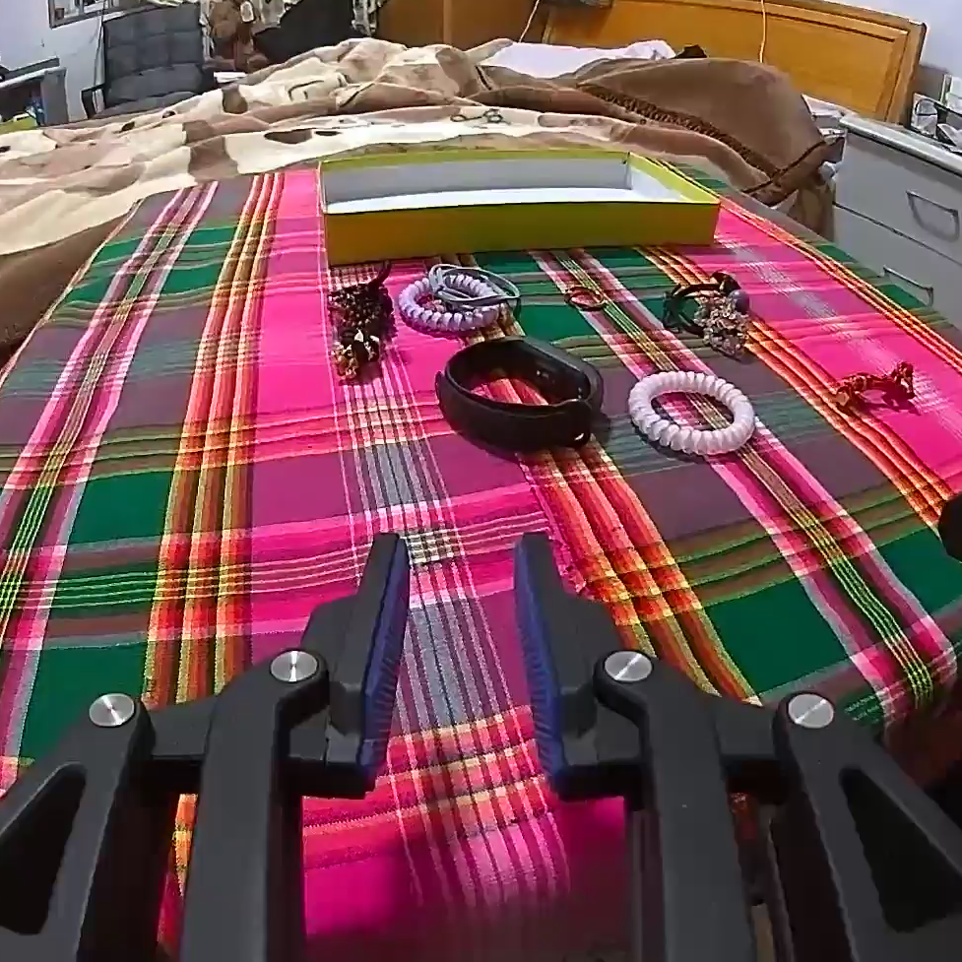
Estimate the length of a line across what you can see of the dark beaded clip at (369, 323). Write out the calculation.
Real span ~ 2.9 cm
Edges: (333, 326), (393, 322)
Apparent span = sqrt((393 - 333)**2 + (326 - 322)**2) = 60 px
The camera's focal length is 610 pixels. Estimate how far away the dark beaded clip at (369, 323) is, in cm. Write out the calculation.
Depth = focal length * real span / apparent span = 610 * 2.9 / 60 = 29.5 cm
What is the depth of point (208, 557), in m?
0.17
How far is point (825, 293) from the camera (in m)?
0.36
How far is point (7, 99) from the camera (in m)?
1.68
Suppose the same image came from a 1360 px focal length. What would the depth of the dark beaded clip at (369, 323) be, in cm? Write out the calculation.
Depth = focal length * real span / apparent span = 1360 * 2.9 / 60 = 65.7 cm
